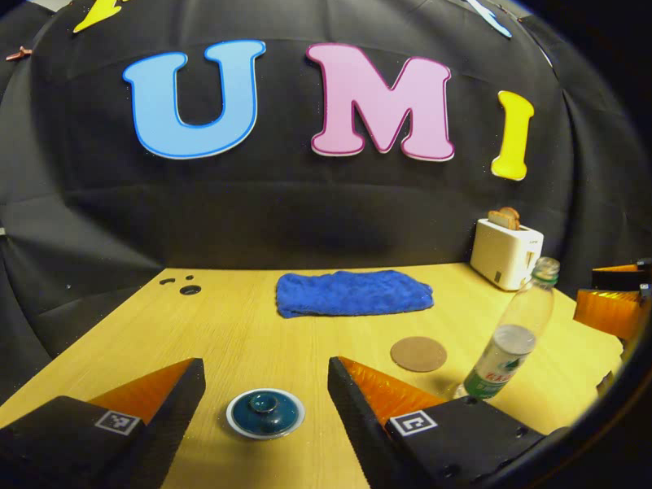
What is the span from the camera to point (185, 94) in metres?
0.41

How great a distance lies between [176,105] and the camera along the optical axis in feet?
1.35

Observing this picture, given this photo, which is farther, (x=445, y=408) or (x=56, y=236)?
(x=56, y=236)

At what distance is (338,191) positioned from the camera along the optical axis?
57.9 centimetres

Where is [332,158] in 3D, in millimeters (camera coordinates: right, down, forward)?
(22, -209, 536)

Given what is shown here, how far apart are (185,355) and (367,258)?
1.651 ft

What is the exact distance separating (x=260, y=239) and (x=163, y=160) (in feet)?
1.05

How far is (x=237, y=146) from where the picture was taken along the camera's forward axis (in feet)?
1.61

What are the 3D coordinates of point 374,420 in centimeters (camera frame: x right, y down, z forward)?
(2.6, 7.9, 8.3)

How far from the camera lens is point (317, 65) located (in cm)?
42.5

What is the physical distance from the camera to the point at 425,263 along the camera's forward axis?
0.72 m

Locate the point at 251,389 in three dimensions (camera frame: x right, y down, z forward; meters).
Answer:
(-0.085, 0.220, 0.287)

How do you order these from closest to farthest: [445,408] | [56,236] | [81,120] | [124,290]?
[445,408] → [81,120] → [56,236] → [124,290]

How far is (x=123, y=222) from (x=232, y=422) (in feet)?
2.04

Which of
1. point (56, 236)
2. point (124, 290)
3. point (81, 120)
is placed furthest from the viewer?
point (124, 290)

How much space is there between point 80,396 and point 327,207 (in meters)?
0.63

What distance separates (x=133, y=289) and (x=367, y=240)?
0.70m

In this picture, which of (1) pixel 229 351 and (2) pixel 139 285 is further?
(2) pixel 139 285

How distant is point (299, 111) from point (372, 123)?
6.19 inches

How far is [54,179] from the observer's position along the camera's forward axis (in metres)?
0.39

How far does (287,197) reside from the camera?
571 millimetres

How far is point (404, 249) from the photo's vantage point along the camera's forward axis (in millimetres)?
687

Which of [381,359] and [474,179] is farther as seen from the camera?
[474,179]
